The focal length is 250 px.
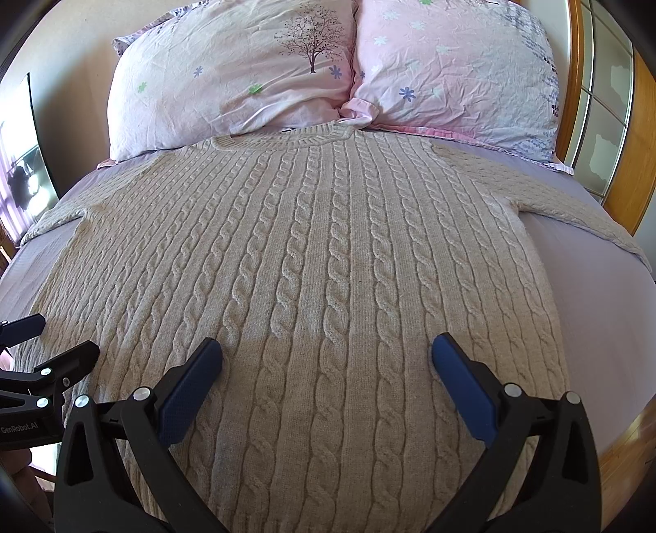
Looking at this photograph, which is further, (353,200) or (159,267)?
(353,200)

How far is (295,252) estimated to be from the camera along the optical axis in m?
0.148

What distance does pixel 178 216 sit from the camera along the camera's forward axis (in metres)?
0.183

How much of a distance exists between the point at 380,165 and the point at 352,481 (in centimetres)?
23.8

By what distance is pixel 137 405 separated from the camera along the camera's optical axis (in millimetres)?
52

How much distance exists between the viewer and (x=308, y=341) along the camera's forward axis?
4.33 inches

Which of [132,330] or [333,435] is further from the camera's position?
[132,330]

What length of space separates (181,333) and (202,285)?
0.031 m

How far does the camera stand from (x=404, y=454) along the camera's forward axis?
7.3 cm

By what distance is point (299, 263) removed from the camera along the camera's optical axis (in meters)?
0.143

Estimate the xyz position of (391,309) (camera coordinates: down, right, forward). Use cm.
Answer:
(2.0, 3.2, 12.0)

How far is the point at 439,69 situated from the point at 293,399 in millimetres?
442

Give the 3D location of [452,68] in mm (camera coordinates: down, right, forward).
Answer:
(-305, 196, 262)

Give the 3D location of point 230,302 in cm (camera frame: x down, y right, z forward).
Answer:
(1.8, -4.9, 12.5)

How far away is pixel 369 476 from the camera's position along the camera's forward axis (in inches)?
2.68

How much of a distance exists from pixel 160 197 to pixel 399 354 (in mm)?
250

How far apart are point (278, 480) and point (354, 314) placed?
0.082 metres

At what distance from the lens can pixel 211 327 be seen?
0.376 ft

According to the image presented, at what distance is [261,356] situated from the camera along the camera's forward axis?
0.105 m

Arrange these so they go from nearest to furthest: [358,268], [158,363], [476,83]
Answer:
1. [158,363]
2. [358,268]
3. [476,83]

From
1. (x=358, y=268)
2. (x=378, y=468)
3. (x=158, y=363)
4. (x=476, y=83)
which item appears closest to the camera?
(x=378, y=468)

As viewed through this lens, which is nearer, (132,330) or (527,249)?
(132,330)
